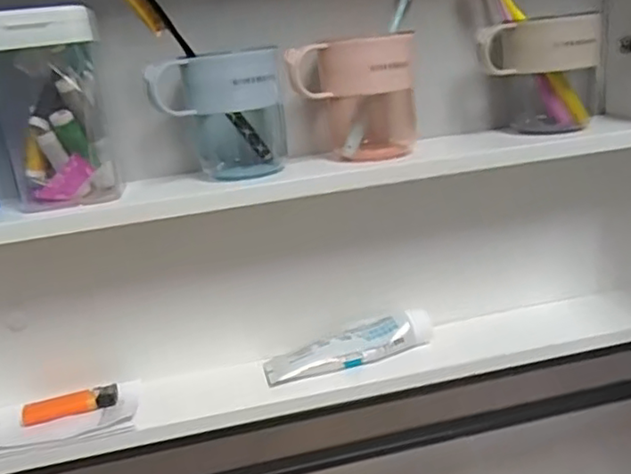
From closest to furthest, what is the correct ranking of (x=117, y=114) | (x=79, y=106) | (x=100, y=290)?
1. (x=79, y=106)
2. (x=117, y=114)
3. (x=100, y=290)

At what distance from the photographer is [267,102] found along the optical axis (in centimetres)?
51.3

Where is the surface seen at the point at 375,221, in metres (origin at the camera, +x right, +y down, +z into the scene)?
(0.062, -0.016, 0.651)

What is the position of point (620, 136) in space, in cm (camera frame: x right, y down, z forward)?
(28.4, -9.3, 58.5)

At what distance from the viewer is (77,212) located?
0.51 metres

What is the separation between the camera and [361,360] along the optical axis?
59.1 centimetres

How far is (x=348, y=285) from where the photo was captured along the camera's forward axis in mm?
663

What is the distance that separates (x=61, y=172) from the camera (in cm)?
49.1

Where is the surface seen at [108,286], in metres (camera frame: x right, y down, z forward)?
(-0.211, 0.050, 0.641)

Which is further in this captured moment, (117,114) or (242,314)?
(242,314)

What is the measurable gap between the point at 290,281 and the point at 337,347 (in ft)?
0.34

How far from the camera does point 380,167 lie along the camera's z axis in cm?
55.7

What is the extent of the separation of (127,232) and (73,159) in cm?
16.3

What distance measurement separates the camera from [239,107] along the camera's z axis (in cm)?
51.1

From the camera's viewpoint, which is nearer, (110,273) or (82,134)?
(82,134)

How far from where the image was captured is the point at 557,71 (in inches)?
22.66

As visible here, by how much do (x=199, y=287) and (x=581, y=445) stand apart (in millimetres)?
569

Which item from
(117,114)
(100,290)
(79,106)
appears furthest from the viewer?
(100,290)

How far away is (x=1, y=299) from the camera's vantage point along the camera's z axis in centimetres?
58.9

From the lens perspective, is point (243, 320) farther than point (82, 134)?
Yes

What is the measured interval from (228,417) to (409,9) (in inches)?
16.04

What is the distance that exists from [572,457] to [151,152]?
0.70m

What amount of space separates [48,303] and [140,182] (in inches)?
6.74
